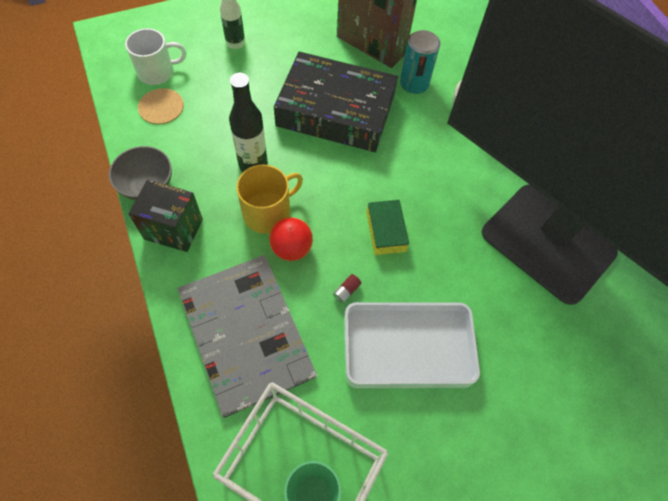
<question>how far away is point (x=640, y=211) from the camera in this shot</question>
<answer>Around 32.4 in</answer>
<question>Of the two, point (x=111, y=436) and the book at (x=245, y=335), which one is farther back?</question>
<answer>Point (x=111, y=436)</answer>
<question>What distance is the battery at (x=346, y=288) from the camera at?</question>
<answer>Around 37.4 in</answer>
<question>The coaster at (x=160, y=106) is how far from the camera?</question>
<answer>Around 44.9 in</answer>
<question>Now determine: point (x=103, y=175) or point (x=515, y=260), which is farther from the camera?</question>
<answer>Point (x=103, y=175)</answer>
<question>The tray at (x=410, y=345): less than 70 in from camera?</question>
<answer>Yes</answer>
